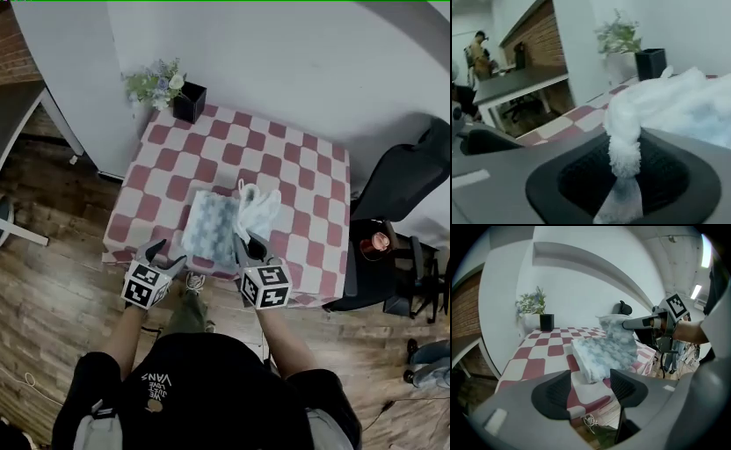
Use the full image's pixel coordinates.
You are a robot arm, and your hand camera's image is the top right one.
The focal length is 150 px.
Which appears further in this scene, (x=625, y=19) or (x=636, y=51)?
(x=636, y=51)

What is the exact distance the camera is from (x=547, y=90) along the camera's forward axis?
226.6cm

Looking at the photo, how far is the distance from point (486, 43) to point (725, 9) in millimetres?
5732

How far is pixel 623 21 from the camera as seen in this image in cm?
41.9

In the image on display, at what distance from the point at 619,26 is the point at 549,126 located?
372 mm

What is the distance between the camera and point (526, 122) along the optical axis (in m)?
2.426

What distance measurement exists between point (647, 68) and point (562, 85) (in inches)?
52.65

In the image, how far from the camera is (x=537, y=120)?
2.420 m

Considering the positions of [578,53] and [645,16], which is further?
[578,53]

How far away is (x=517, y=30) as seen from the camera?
8.203ft

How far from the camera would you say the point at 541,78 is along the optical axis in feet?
4.267

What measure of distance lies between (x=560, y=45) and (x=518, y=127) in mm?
1529

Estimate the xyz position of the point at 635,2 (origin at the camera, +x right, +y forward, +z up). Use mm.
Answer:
(191, 556, 495)

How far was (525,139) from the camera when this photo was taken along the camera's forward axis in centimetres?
42.7

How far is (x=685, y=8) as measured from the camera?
1.338ft

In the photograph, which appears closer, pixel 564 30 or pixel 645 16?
pixel 645 16

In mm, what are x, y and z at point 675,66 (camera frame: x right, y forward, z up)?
(364, 575, 179)
